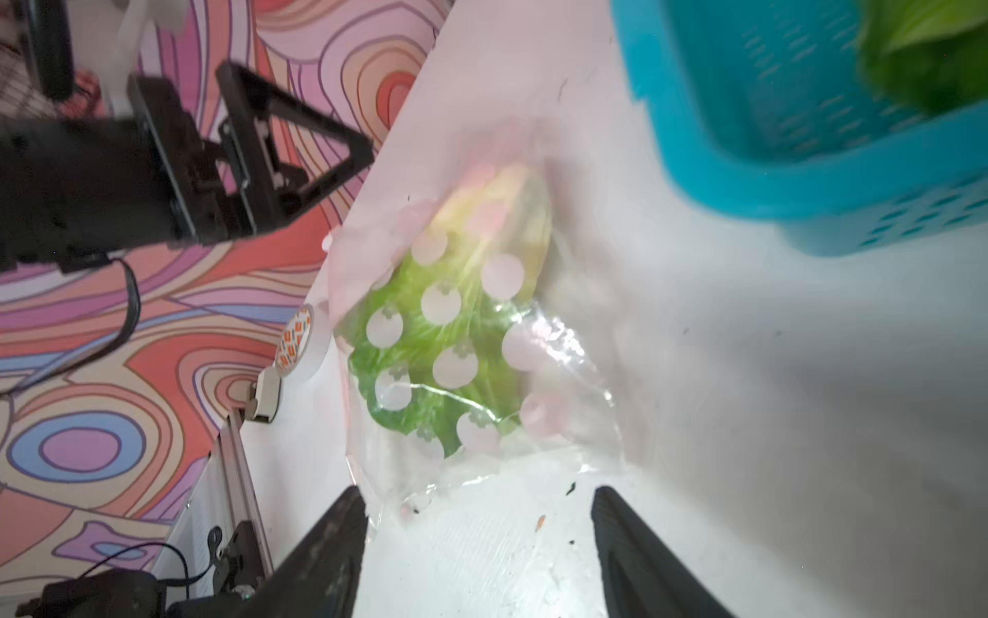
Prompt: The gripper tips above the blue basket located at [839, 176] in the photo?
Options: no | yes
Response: no

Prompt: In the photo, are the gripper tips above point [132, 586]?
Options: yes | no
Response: yes

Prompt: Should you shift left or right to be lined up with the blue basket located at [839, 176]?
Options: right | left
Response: right

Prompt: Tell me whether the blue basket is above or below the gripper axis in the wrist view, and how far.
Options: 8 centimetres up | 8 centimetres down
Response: 8 centimetres up

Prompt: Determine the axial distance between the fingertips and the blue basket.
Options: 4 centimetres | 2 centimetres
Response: 2 centimetres

